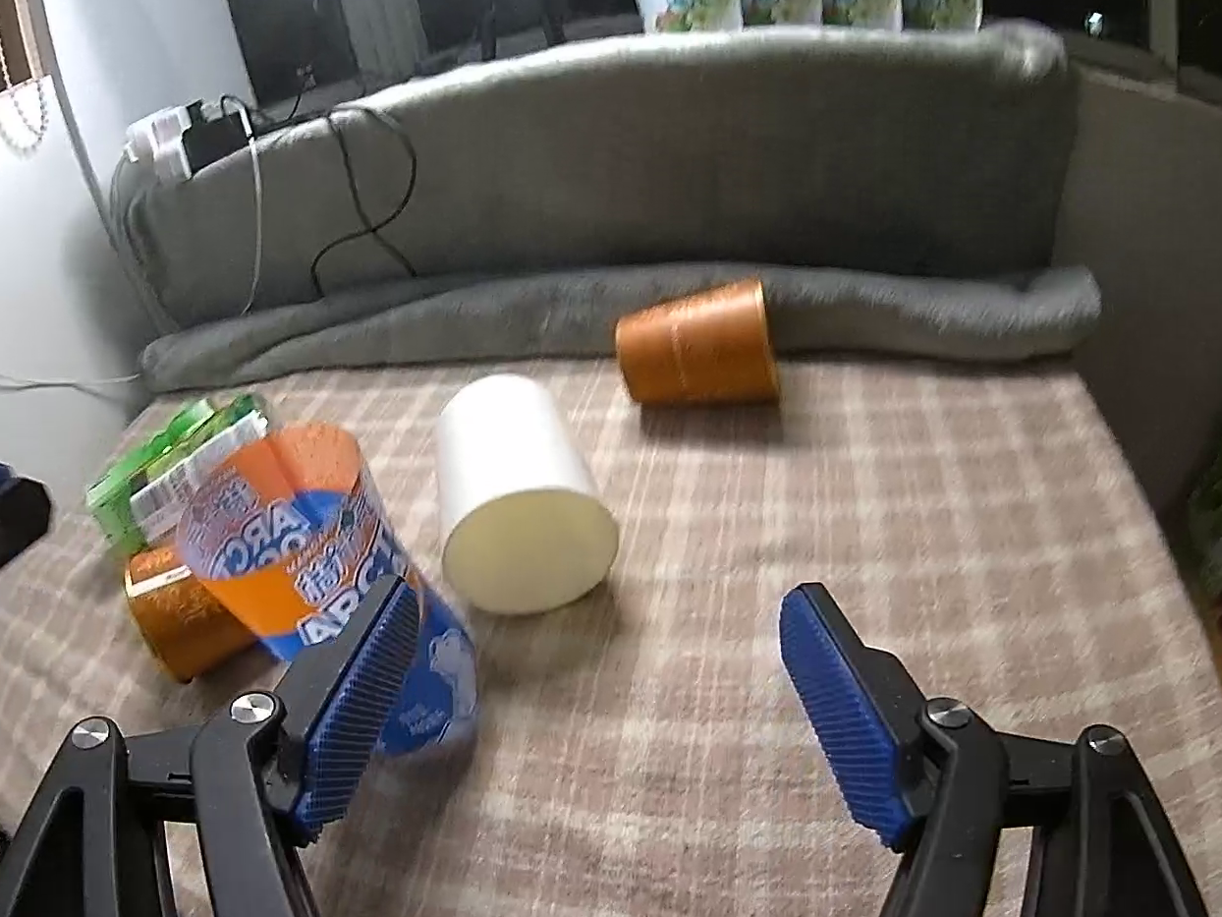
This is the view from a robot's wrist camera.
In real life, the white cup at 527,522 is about 11 cm long.
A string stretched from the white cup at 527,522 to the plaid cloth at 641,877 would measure 14 cm.
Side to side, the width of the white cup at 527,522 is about 6 cm.
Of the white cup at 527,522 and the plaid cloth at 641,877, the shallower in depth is the plaid cloth.
